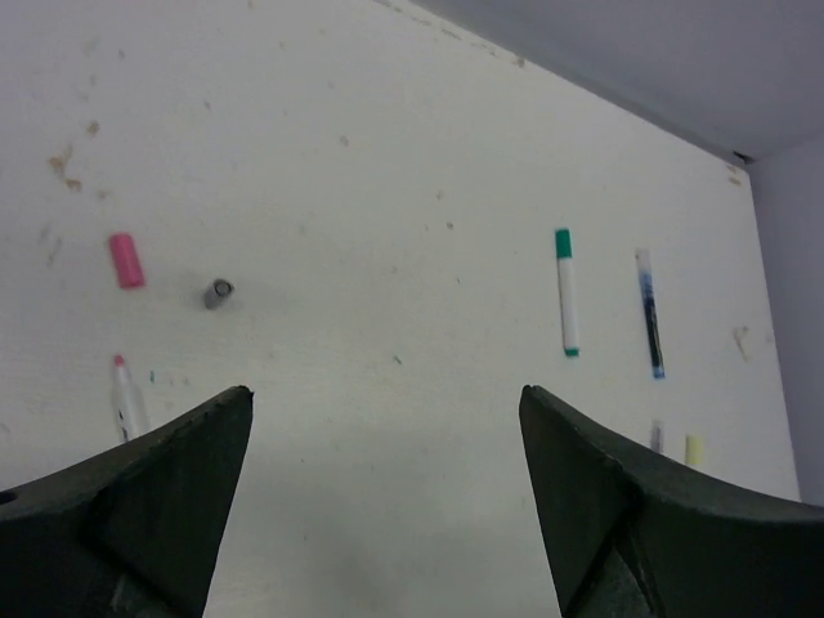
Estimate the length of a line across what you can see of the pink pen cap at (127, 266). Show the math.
True size ~ 3.2 cm
Edges: (119, 233), (133, 288)
Size in pixels = sqrt((133 - 119)**2 + (288 - 233)**2) = 57 px
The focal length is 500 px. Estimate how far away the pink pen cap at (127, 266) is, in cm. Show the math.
Depth = focal length * true size / size in pixels = 500 * 3.2 / 57 = 28.1 cm
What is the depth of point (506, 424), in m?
0.409
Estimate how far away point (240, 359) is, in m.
0.311
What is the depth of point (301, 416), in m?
0.324
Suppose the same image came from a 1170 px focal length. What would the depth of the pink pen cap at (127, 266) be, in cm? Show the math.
Depth = focal length * true size / size in pixels = 1170 * 3.2 / 57 = 65.7 cm
